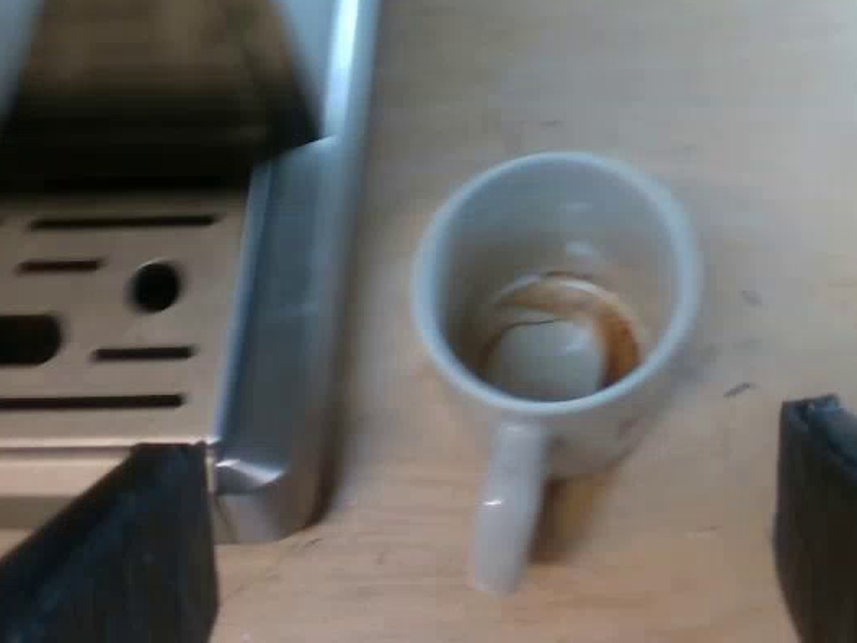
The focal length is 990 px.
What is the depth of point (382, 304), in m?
0.395
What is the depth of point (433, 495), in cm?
36.3
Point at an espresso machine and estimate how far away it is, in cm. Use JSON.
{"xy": [159, 23], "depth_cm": 30.8}
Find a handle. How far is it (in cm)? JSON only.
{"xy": [506, 511], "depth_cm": 27.9}
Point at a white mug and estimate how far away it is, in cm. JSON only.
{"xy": [580, 226], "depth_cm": 33.4}
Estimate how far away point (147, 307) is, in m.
0.339
